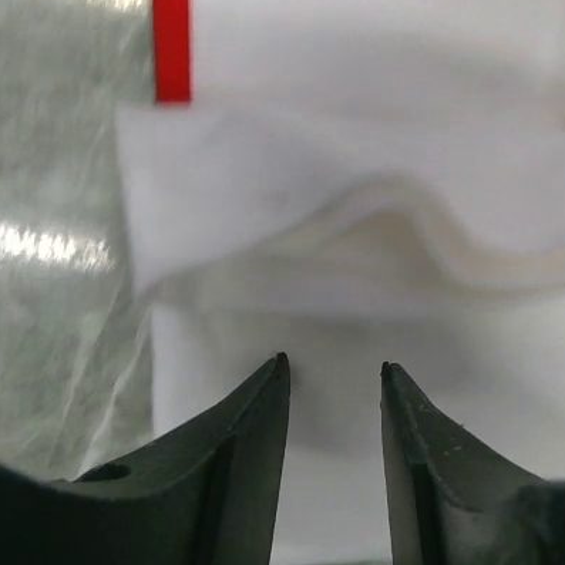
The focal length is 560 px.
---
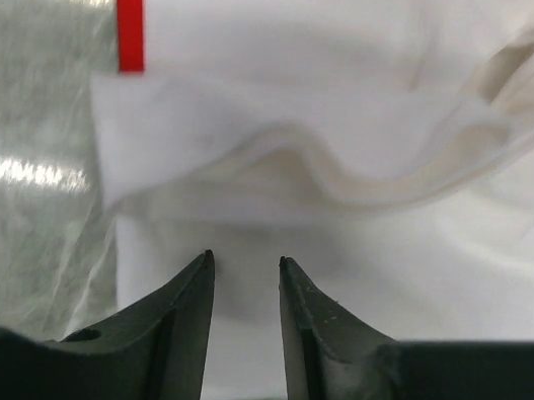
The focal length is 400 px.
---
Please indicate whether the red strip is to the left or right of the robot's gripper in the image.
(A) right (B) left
B
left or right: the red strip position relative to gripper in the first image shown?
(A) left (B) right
A
